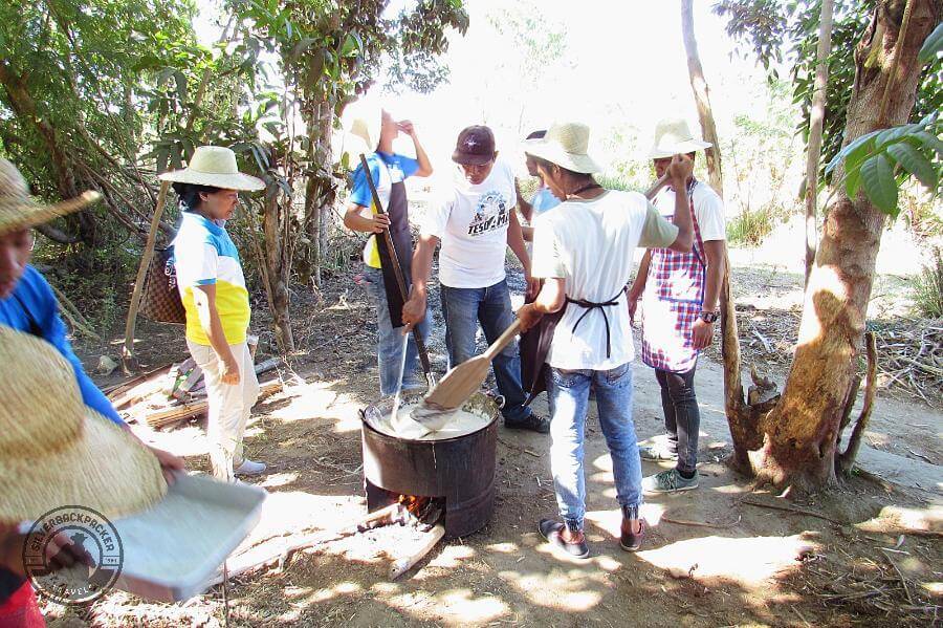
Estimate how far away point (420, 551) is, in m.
2.736
